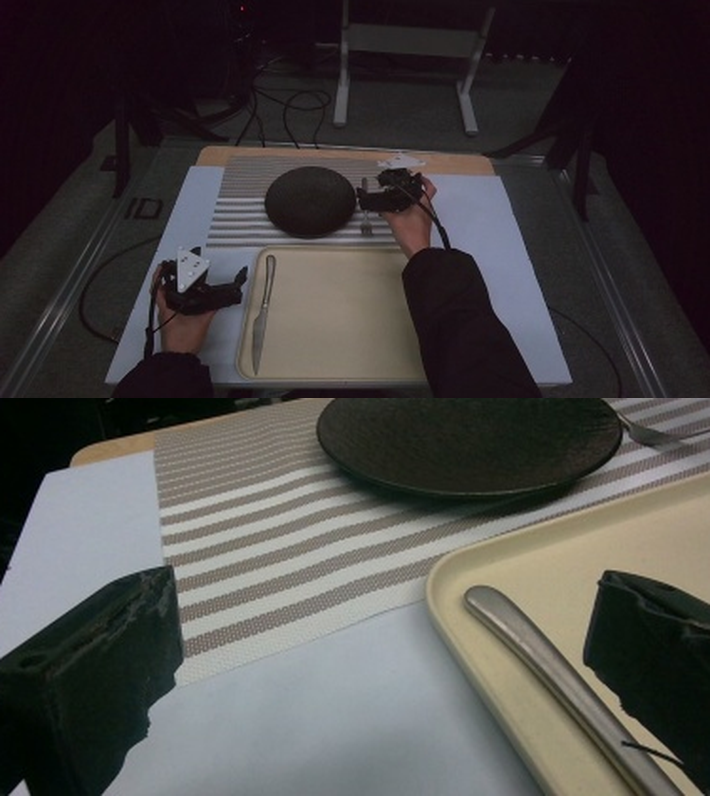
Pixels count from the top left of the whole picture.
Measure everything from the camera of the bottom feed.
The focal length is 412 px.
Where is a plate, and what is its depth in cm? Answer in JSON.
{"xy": [469, 427], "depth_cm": 31.4}
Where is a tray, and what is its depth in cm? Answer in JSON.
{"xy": [607, 548], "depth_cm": 21.2}
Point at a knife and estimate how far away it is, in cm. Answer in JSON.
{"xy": [550, 673], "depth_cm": 16.1}
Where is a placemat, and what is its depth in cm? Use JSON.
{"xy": [275, 530], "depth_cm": 25.2}
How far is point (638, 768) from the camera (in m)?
0.134
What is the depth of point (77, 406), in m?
1.164
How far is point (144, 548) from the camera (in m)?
0.250
